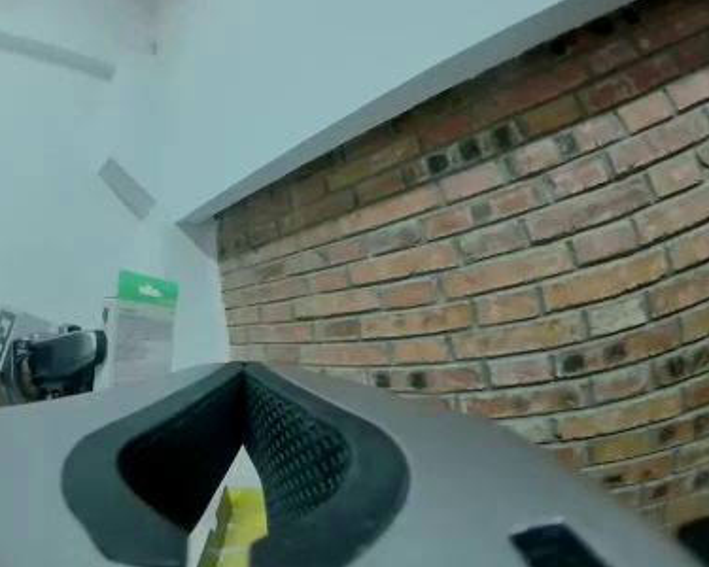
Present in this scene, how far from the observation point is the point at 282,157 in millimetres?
584

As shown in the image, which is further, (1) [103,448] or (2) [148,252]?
(2) [148,252]

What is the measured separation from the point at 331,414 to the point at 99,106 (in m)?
1.31

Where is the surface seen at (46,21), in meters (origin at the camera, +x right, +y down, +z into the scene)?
(-1.127, -1.028, 0.366)

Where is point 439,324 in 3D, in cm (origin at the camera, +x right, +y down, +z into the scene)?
(16.9, 8.1, 60.1)

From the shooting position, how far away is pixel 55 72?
477 mm

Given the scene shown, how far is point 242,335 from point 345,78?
0.77 meters

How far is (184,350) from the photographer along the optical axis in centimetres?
77.9

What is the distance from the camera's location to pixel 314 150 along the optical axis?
595 millimetres

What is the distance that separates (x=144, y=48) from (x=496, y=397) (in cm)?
178.6

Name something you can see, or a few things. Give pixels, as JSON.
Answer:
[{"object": "yellow container", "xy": [233, 532]}]

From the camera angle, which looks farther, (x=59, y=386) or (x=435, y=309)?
(x=435, y=309)

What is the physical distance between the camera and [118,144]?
2.098ft

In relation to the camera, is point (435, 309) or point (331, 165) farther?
point (331, 165)

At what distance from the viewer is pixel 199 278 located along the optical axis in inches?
33.60

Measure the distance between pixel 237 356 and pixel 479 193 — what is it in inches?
31.91

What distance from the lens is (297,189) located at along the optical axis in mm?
737

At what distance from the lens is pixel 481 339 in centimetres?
56.7
